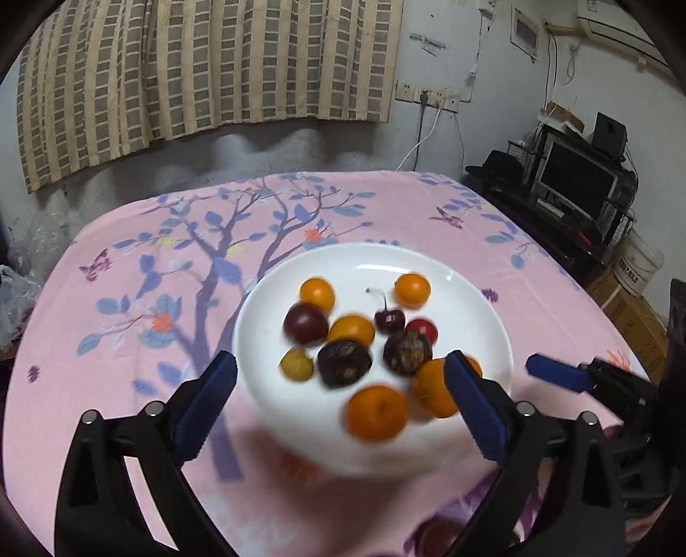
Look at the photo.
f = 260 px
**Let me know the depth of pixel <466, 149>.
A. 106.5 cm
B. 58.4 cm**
A

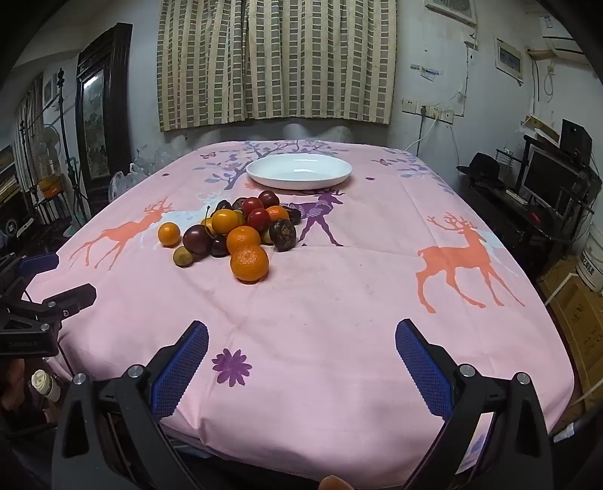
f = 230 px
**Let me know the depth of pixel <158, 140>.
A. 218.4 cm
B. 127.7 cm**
B

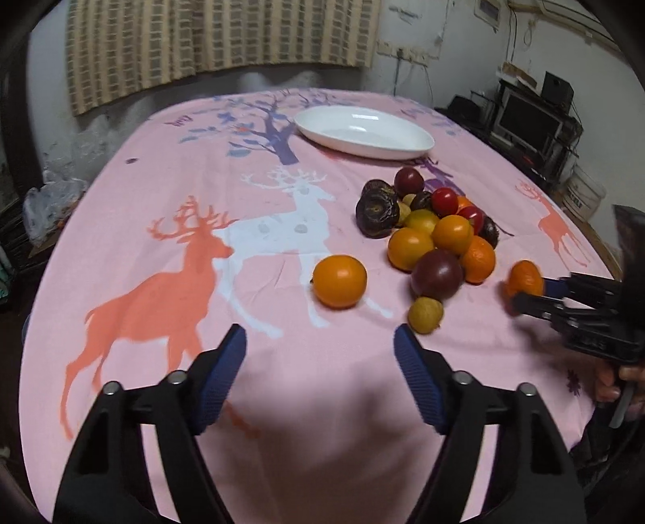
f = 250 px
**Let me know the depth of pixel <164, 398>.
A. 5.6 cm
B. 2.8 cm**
A

